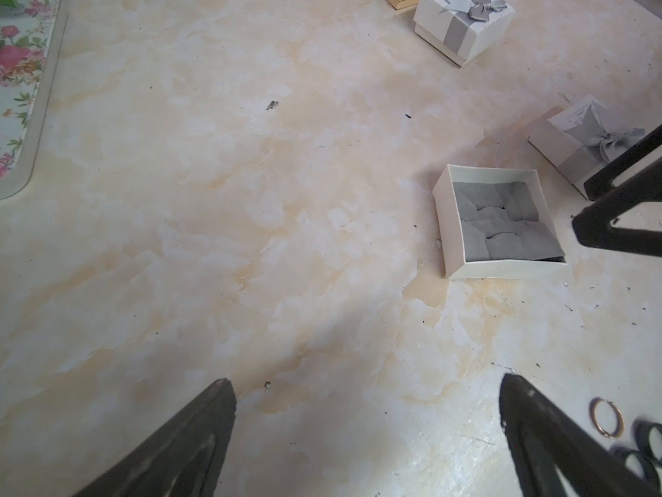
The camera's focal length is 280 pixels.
> Should the hand be moved left or right to match up with the bow box at (461, 26)?
(A) right (B) left
(A)
> Quick check: fingertips to the bow box at (461, 26), along the approach axis, how far?
(A) 2.8 centimetres (B) 12.5 centimetres (C) 26.6 centimetres (D) 5.9 centimetres
(C)
> Vertical misalignment, gripper frame, to the bow box at (461, 26): how much and which way?
(A) 13.7 centimetres up (B) 13.7 centimetres down
(A)
